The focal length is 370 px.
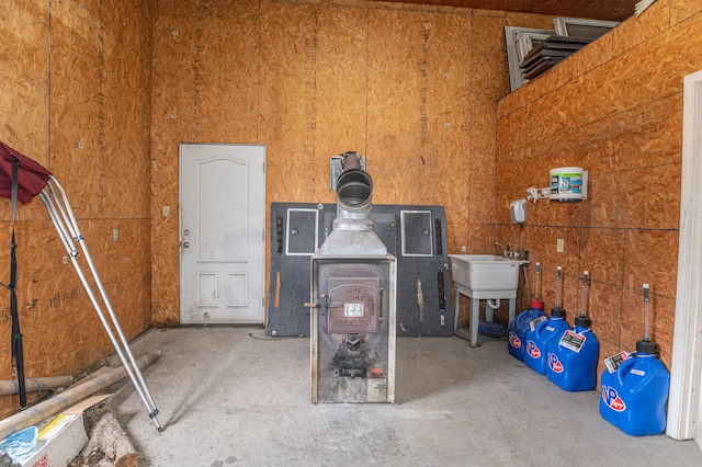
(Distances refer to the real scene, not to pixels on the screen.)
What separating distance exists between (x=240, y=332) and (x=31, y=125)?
258 cm

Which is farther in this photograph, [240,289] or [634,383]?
[240,289]

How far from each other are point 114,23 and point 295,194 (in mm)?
2280

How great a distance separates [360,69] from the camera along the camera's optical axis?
4.23m

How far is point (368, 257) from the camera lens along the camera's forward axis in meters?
2.55

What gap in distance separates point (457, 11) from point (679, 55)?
263 cm

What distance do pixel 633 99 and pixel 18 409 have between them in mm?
4458

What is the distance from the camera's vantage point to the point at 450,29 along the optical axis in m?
4.28

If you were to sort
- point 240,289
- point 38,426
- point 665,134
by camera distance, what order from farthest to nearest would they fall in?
point 240,289 → point 665,134 → point 38,426

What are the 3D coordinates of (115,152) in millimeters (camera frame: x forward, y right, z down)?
(3447, -2183, -748)

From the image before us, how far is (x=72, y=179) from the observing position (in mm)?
2857

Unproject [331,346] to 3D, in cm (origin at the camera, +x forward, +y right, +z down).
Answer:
(258, -13, 79)

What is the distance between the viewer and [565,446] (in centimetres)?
211

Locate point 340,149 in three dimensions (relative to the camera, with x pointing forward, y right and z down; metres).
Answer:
(4.25, -0.12, -0.96)

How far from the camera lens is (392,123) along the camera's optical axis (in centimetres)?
429

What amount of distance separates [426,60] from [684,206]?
301cm

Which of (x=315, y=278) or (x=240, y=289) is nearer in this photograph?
(x=315, y=278)

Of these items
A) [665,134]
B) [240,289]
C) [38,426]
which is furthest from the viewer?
[240,289]

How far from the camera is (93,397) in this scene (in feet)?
7.56

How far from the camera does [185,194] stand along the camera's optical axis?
420 cm

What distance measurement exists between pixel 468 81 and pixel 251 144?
103 inches

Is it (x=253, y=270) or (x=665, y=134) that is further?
(x=253, y=270)

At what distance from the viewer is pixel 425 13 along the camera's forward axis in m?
4.25
